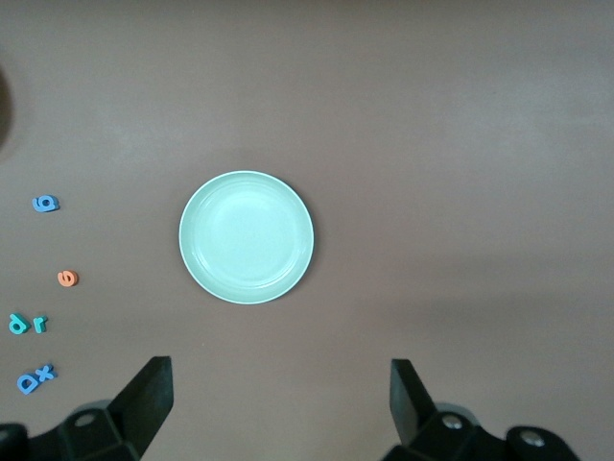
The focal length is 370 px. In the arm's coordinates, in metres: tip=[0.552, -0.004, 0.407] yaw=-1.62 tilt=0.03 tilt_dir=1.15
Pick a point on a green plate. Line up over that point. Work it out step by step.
Green plate: at (247, 237)
Spot straight below the gripper: (306, 244)
Gap right in the picture ≈ -0.091 m
Gap up in the picture ≈ 0.010 m
Picture right, in the arm's axes = (cos(yaw), sin(yaw)) = (cos(-1.62), sin(-1.62)) = (-0.049, -0.999)
Picture up, in the arm's axes = (-sin(yaw), cos(yaw)) = (0.999, -0.049)
Move = gap right × picture right + gap up × picture up = -0.091 × (-0.049, -0.999) + 0.010 × (0.999, -0.049) = (0.014, 0.090) m
Goal = tip + move = (0.552, -0.004) + (0.014, 0.090) = (0.566, 0.086) m
Length of the move = √(0.014² + 0.090²) = 0.091 m
Already lined up (within 0.02 m)? 0.091 ≥ 0.02, so no
